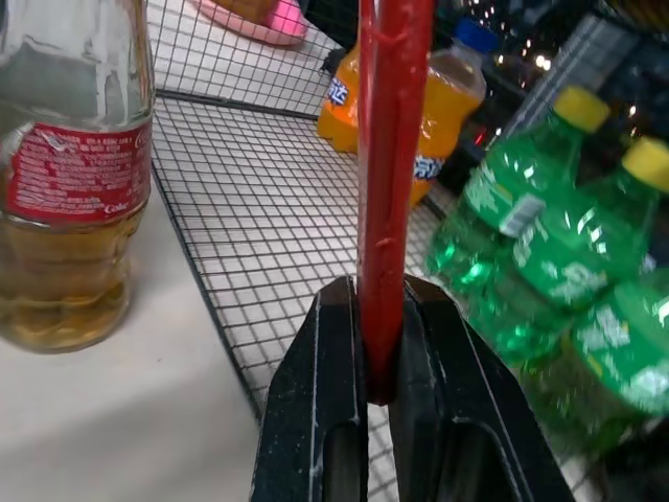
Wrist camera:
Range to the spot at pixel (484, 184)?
28.8 cm.

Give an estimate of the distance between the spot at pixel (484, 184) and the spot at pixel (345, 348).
25.3 cm.

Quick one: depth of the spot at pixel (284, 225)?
30.6 cm.

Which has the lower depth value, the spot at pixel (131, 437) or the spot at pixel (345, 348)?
The spot at pixel (345, 348).

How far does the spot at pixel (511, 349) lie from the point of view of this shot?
28.5 cm.

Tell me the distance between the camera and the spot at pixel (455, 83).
32.4 cm.

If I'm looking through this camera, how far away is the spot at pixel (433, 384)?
6.3 cm.

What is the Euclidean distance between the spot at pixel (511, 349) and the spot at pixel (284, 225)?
18.3 cm.

